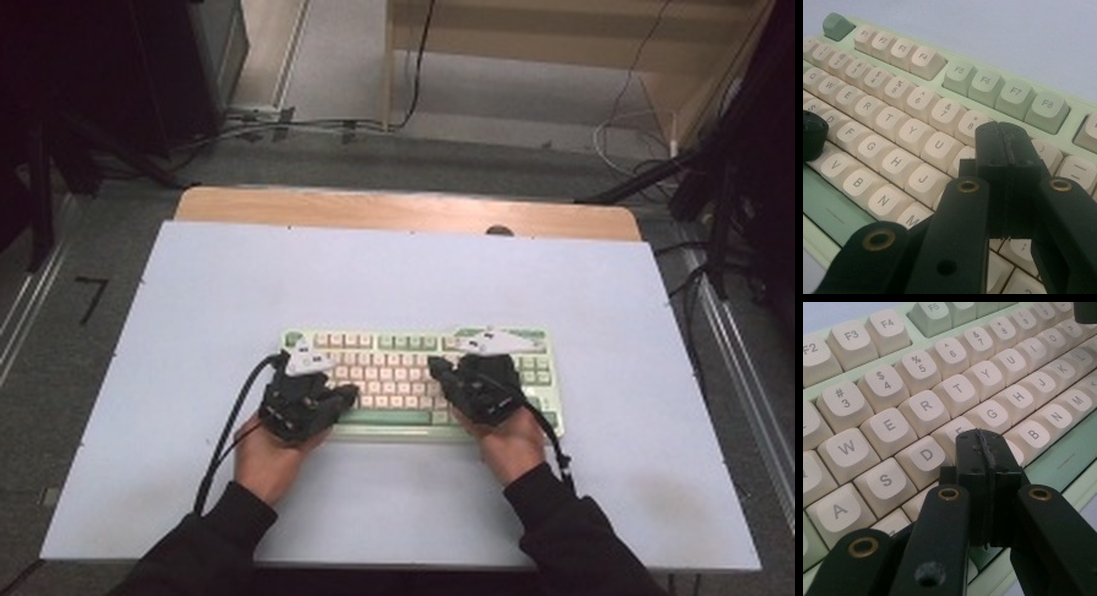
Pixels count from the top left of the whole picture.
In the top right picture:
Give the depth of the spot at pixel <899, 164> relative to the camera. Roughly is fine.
14 centimeters
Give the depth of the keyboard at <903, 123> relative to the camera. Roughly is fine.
15 centimeters
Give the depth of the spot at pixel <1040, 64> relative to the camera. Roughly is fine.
20 centimeters
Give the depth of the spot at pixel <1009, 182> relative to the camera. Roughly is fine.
8 centimeters
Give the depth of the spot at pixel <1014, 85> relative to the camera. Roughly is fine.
14 centimeters
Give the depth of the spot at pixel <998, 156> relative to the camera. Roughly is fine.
8 centimeters
